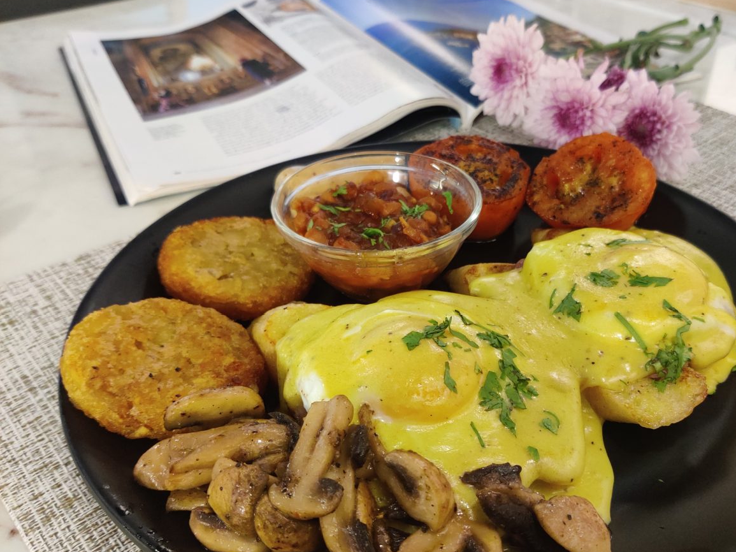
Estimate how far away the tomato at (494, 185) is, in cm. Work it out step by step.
Edge pixels: (434, 140), (495, 237)
Real size ~ 5.2 cm
Size in pixels = sqrt((495 - 434)**2 + (237 - 140)**2) = 115 px
Focal length ~ 720 px
Distance from the camera = focal length * real size / size in pixels = 720 * 5.2 / 115 = 32.6 cm
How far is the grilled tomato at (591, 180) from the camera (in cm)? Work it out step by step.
Edge pixels: (529, 181), (656, 180)
Real size ~ 5.8 cm
Size in pixels = sqrt((656 - 529)**2 + (181 - 180)**2) = 127 px
Distance from the camera = focal length * real size / size in pixels = 720 * 5.8 / 127 = 32.9 cm
